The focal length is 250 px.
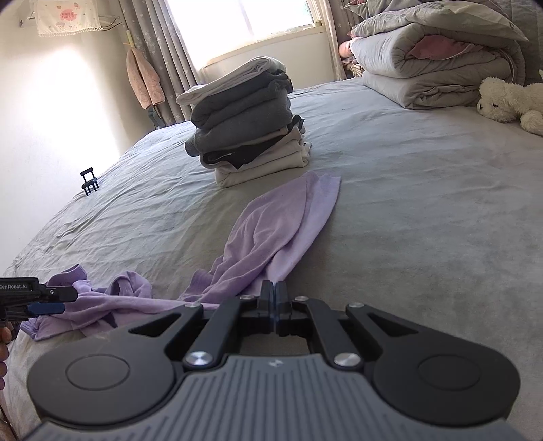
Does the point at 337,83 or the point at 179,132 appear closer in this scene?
the point at 337,83

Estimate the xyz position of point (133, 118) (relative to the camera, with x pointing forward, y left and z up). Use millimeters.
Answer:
(2129, 1428, 1092)

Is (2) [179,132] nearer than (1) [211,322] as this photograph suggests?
No

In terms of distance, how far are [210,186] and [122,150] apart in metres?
2.125

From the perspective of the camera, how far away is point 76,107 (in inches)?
57.94

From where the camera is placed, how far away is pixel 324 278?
222 millimetres

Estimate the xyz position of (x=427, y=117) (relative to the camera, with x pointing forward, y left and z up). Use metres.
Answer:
(0.475, -0.363, 0.255)

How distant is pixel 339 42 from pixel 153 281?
2317 millimetres

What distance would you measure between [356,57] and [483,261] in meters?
1.052

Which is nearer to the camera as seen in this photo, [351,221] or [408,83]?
[351,221]

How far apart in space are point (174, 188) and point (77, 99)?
78.38 inches

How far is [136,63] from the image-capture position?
6.081 ft

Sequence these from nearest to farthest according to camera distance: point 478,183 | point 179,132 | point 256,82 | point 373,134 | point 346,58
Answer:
point 478,183 → point 256,82 → point 373,134 → point 179,132 → point 346,58

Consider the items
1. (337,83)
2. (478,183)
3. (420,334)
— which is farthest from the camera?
(337,83)

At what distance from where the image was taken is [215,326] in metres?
0.073

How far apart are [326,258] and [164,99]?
2.534 meters

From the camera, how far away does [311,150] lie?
19.18 inches

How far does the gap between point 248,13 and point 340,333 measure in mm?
2764

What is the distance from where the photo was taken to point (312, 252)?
0.246m

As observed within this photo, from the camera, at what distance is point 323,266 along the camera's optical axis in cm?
23.4

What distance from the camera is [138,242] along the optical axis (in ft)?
1.269

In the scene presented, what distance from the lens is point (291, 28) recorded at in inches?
75.46

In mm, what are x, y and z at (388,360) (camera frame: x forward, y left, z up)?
(53, -29, -34)
